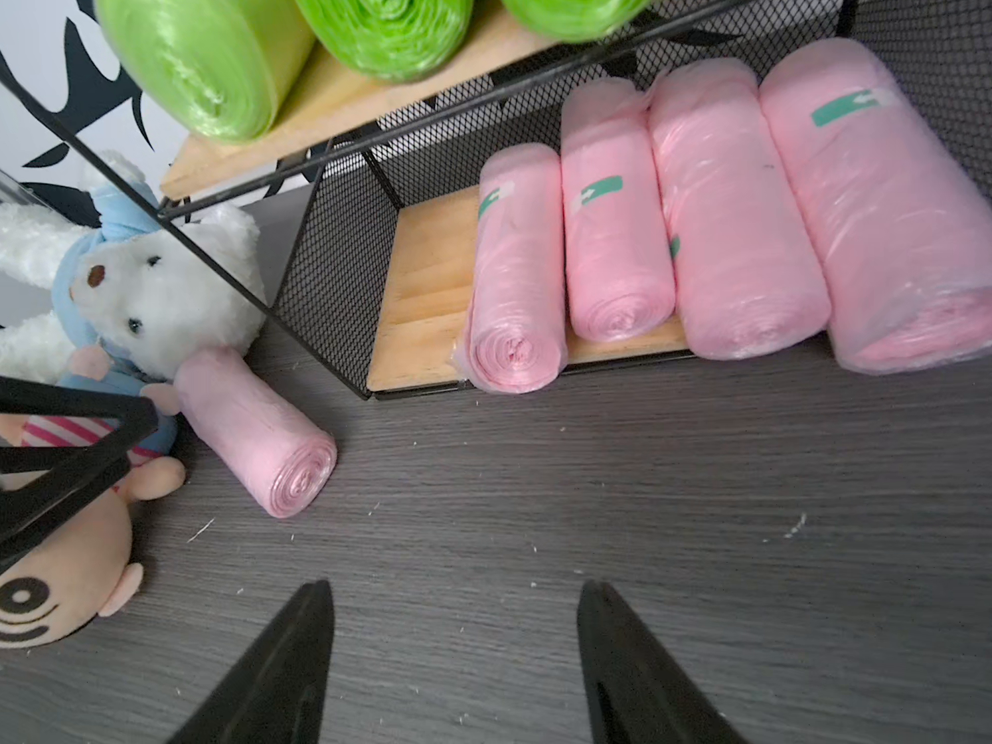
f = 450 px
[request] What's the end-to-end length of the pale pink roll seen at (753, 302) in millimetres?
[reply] 142 mm
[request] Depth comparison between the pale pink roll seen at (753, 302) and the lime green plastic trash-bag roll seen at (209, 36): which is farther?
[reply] The pale pink roll
